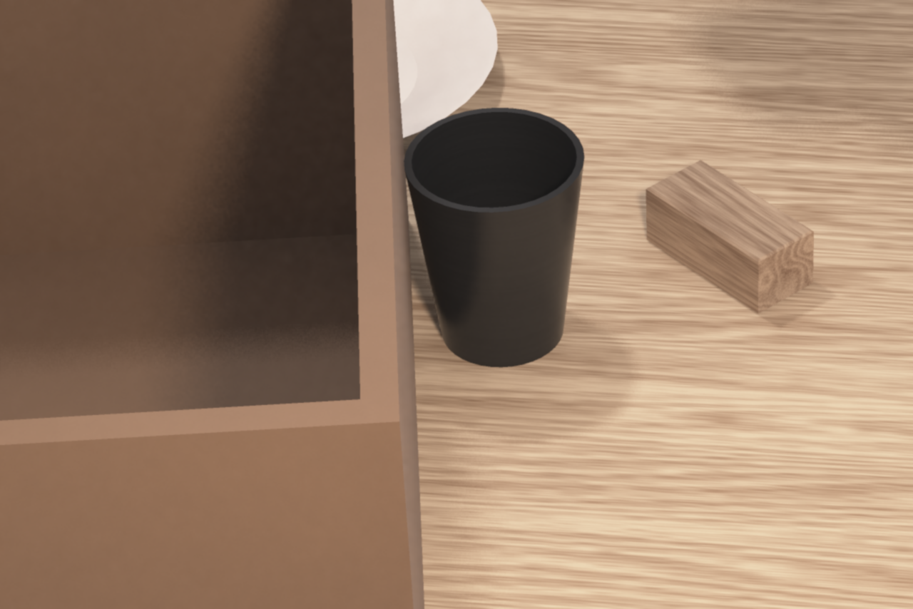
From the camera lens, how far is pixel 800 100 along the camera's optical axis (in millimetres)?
1544

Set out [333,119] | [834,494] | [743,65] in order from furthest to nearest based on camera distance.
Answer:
[743,65]
[333,119]
[834,494]

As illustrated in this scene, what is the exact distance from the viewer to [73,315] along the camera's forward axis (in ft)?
4.730

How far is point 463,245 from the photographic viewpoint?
4.469 ft

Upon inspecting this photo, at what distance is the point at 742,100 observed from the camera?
154.7 cm

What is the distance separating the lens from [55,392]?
140.2 centimetres

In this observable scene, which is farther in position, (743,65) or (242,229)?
(743,65)

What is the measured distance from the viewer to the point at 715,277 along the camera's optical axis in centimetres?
143.8

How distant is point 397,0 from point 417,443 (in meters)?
0.307

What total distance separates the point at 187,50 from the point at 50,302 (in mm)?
121

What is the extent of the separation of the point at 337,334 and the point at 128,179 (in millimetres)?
113

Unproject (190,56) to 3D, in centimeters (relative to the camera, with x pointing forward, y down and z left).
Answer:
(142.0, -10.0, 10.7)

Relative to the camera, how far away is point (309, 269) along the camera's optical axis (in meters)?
1.459

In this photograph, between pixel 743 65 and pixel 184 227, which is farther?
pixel 743 65

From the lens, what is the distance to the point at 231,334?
1.427 meters

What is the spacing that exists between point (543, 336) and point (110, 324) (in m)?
0.179

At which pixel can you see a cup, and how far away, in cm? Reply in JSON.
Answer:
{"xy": [501, 249], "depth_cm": 136.0}

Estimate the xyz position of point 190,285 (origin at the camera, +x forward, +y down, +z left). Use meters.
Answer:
(1.454, -0.008, 0.110)
